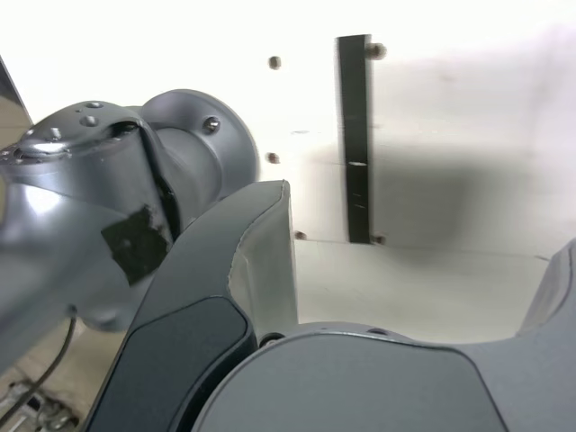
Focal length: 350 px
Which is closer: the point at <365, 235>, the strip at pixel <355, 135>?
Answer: The strip at pixel <355, 135>.
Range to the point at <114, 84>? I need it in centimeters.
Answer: About 26.8 centimeters.
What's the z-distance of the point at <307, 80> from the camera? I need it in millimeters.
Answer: About 226 millimeters.
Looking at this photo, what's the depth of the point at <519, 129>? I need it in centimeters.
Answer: About 20.6 centimeters.
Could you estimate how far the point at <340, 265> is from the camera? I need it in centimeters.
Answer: About 29.8 centimeters.
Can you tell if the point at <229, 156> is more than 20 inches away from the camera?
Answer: Nope.
